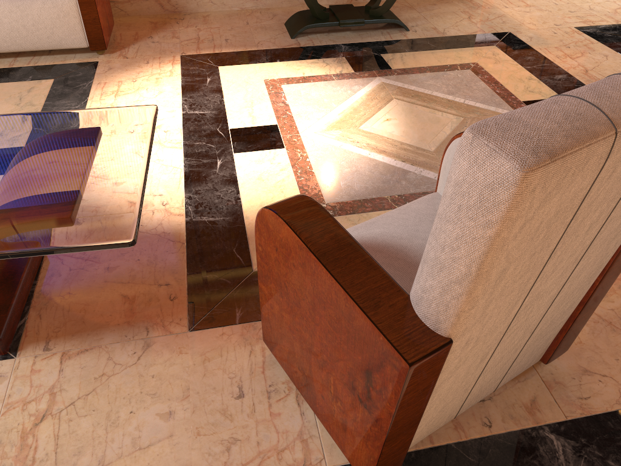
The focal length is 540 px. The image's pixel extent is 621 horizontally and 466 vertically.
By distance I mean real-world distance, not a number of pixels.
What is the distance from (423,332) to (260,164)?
160cm

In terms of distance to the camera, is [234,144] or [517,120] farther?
[234,144]

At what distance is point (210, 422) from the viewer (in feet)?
4.68

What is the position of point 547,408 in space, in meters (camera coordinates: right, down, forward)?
(0.65, 0.54, 1.46)

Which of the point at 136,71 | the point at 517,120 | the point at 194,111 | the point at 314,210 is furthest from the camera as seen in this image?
the point at 136,71

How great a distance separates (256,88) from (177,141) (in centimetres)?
68

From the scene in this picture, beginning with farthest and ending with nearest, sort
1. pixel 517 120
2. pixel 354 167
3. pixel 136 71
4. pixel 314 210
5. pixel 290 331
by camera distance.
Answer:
pixel 136 71
pixel 354 167
pixel 290 331
pixel 314 210
pixel 517 120

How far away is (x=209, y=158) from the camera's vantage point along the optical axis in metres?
2.47

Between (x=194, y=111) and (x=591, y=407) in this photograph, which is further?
(x=194, y=111)

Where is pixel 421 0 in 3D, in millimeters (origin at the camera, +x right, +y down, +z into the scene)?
(908, -1718, 4386)

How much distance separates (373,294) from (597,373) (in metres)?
0.95

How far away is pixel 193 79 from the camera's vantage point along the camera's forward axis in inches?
124

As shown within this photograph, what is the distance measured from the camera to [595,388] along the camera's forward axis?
1511 mm

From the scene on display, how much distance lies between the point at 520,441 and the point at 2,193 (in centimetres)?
149

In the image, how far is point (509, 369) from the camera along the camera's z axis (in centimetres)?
136

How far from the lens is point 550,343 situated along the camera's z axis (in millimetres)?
1445

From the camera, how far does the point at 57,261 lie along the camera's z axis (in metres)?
1.92

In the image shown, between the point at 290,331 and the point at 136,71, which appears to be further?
the point at 136,71

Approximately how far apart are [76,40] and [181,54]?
2.09 feet

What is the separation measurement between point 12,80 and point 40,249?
7.76 feet

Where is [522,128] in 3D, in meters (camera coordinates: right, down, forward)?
(0.29, -0.11, 0.73)

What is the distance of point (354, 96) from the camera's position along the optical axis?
2980mm

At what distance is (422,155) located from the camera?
2.49m
